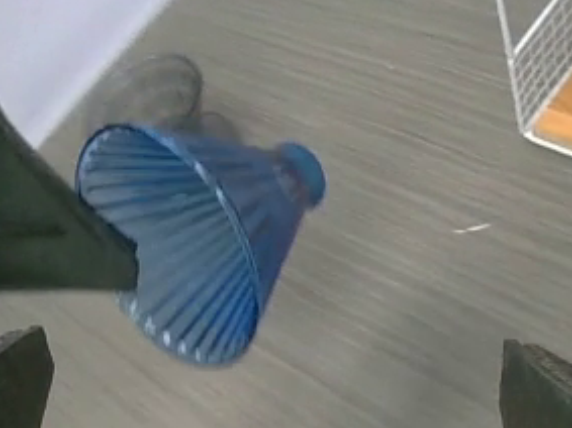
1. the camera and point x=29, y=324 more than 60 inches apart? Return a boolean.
False
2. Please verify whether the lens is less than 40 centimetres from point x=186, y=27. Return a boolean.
False
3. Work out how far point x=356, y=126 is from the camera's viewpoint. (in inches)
That's 24.9 inches.
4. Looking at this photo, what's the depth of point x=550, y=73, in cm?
Looks like 55.4 centimetres.
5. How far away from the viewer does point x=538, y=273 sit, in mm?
504 millimetres, roughly.
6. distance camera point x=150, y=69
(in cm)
About 64.5 centimetres.
